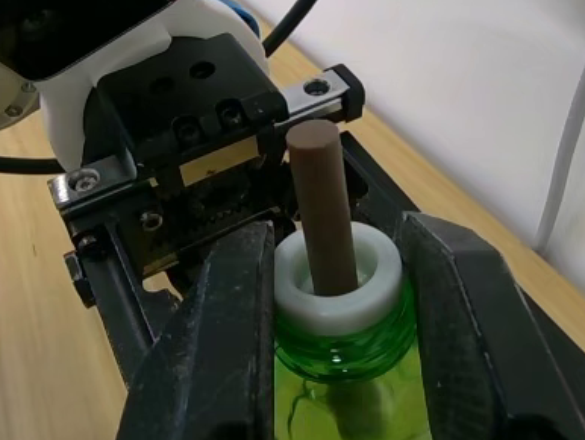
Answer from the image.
1. Estimate how far from the lens the brown wick seen at x=320, y=193 is. Roughly is fine. Spell it out.
eight centimetres
2. Estimate how far from the lens pixel x=326, y=214 is. Roughly is fine. Spell it out.
nine centimetres
3. Estimate how far from the lens pixel x=94, y=93 is. Roughly is fine. Spell it out.
fourteen centimetres
4. Estimate how far from the lens pixel x=18, y=323 is. Roughly is fine. Spell it out.
thirty-five centimetres
5. Estimate how far from the lens pixel x=52, y=131 is. Roughly is fine. Spell it out.
fourteen centimetres
6. Estimate how far from the lens pixel x=265, y=191 is. Roughly is fine. Spell it out.
fourteen centimetres
7. Depth to pixel x=408, y=270, please. Roughly is fine. Spell it out.
ten centimetres
8. Let me check the distance from pixel x=94, y=93 to the brown wick seen at x=320, y=193. Roughly is fine. Spell it out.
eight centimetres
